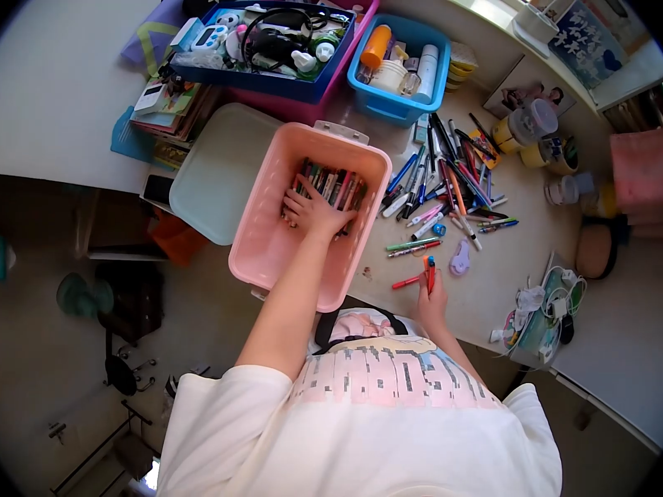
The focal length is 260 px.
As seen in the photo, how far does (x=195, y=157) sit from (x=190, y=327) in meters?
1.25

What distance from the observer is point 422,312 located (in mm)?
487

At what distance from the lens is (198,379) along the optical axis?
0.778 ft

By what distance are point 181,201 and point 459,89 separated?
32.19 inches

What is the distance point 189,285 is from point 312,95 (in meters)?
1.38

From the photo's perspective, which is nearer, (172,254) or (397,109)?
(397,109)

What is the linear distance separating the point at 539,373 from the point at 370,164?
1696 millimetres

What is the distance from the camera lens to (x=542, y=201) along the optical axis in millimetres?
581

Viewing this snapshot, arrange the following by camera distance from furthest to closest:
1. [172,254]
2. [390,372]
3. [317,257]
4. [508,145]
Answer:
1. [172,254]
2. [508,145]
3. [317,257]
4. [390,372]

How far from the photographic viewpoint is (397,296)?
61.7 cm

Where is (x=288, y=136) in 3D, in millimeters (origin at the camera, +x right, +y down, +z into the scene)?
(-82, -212, 447)

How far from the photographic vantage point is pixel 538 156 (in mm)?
497

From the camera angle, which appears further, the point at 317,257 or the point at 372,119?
the point at 372,119

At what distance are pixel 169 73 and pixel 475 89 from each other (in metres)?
0.83

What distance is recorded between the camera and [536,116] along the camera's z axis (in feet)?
1.24

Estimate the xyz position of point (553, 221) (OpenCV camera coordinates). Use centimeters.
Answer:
(71.5, -8.9, 58.3)

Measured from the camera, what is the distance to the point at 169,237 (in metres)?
1.08

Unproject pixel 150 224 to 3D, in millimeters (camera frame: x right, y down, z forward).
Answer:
(-903, -125, 1039)

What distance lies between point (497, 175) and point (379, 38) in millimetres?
471

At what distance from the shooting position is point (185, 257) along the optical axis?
116.1 cm

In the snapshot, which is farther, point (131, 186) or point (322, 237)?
point (131, 186)

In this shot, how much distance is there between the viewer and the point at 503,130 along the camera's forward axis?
514 millimetres

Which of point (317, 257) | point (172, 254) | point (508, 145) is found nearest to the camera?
point (317, 257)
